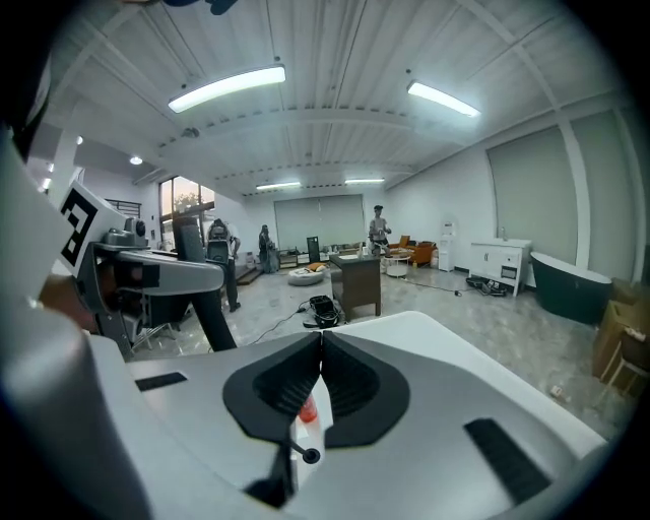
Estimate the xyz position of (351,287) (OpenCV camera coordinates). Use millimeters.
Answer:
(313, 354, 1728)

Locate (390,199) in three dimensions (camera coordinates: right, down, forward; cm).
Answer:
(258.3, -226.2, 555.1)

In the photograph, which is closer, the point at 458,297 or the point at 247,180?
the point at 458,297

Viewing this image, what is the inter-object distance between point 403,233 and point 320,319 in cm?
468.6

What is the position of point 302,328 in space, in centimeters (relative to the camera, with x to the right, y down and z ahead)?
(-27.8, 88.3, 178.7)

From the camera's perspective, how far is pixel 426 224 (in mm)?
3957

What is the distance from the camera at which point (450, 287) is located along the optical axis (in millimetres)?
2277

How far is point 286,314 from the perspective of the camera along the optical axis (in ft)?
7.172

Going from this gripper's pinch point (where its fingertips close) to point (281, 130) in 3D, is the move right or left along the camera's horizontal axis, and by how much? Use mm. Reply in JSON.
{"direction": "left", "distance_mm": 698}

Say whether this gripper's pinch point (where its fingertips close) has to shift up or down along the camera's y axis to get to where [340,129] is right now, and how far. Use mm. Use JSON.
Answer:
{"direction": "up", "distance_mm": 2283}

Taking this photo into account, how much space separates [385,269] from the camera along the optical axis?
3735 millimetres

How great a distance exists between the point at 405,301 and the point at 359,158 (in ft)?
11.168

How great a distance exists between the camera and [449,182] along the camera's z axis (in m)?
2.868

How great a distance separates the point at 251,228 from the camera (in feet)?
17.979

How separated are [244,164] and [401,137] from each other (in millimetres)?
3398

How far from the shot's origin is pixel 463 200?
8.524ft

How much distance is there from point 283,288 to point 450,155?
4986 millimetres

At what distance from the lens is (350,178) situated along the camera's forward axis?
465.2 cm

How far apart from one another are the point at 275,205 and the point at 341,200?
2.562 meters

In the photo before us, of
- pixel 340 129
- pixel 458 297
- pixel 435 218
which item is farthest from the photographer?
pixel 435 218

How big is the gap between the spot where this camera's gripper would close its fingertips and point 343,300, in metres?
1.739

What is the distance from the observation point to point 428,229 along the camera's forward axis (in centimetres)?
389.9

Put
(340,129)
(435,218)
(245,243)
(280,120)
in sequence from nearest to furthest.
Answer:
(280,120) < (340,129) < (435,218) < (245,243)

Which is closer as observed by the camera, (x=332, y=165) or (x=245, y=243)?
(x=332, y=165)

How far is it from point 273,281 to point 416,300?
10.912 ft

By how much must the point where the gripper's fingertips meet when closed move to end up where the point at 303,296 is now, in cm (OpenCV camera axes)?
(-40.2, 68.9, 275.3)
